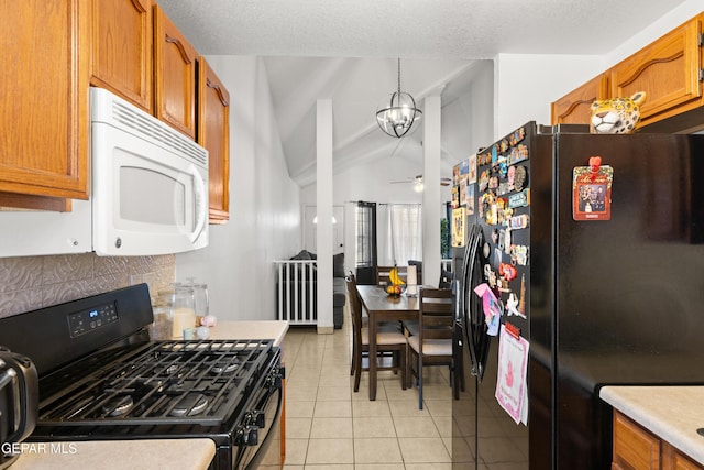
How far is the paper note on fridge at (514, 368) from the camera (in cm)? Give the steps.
Edges: (513, 333), (511, 418)
Actual span ~ 32.9 cm
Span in the image = sqrt((513 - 511)**2 + (418 - 333)**2) = 85 px
Focal length ~ 370 px
Distance from the camera = focal length * actual span / span in the image = 370 * 32.9 / 85 = 143.2 cm
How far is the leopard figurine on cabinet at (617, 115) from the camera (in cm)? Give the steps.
Edges: (590, 112), (640, 112)
Actual span ~ 18.1 cm
Span in the image = 640 - 590 = 50 px
Distance from the camera = focal length * actual span / span in the image = 370 * 18.1 / 50 = 133.9 cm
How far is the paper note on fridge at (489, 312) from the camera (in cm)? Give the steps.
Edges: (481, 283), (497, 335)
Actual span ~ 23.8 cm
Span in the image = sqrt((497 - 481)**2 + (335 - 283)**2) = 54 px
Distance from the camera = focal length * actual span / span in the image = 370 * 23.8 / 54 = 163.1 cm
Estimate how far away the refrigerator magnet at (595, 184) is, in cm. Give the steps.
Edges: (593, 156), (591, 221)
Actual span ~ 22.3 cm
Span in the image = sqrt((593 - 591)**2 + (221 - 156)**2) = 65 px
Distance from the camera = focal length * actual span / span in the image = 370 * 22.3 / 65 = 126.9 cm
